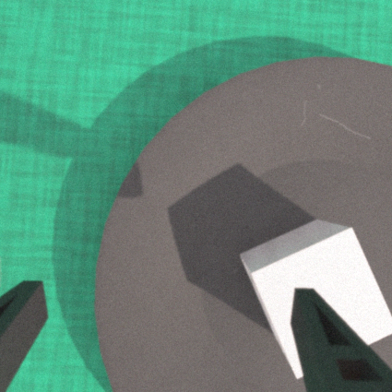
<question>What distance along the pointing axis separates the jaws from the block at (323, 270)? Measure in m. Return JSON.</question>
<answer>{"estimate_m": 0.025}</answer>
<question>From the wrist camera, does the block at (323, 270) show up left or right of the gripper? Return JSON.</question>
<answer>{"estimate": "right"}</answer>
